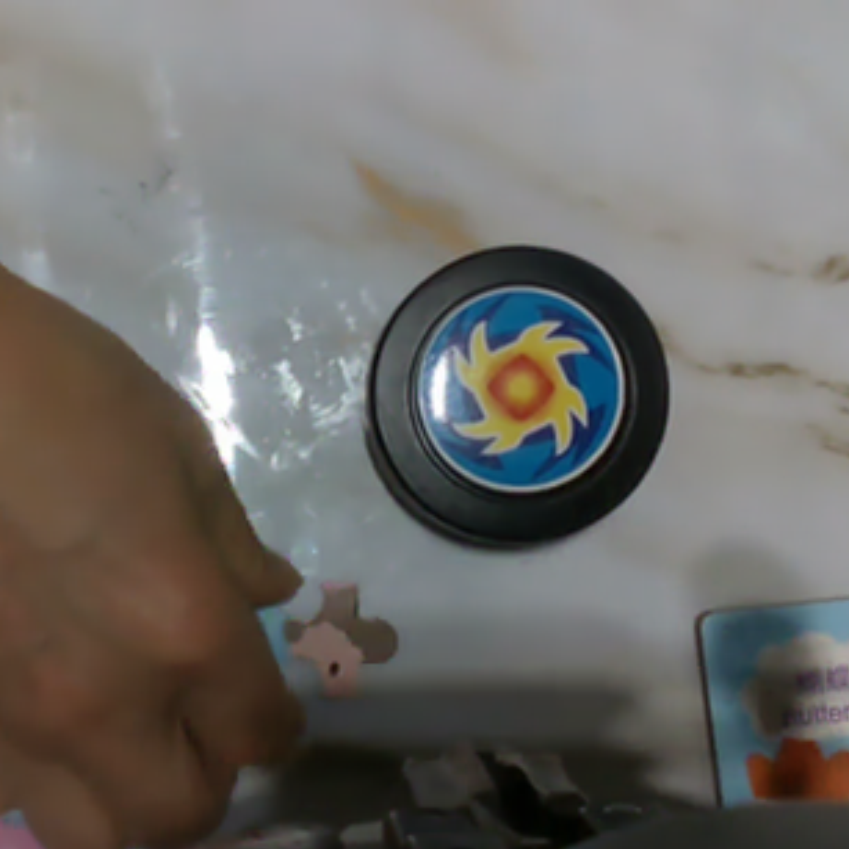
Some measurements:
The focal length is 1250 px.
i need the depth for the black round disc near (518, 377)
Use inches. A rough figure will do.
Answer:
12 inches
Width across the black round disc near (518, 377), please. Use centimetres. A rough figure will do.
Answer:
7 centimetres
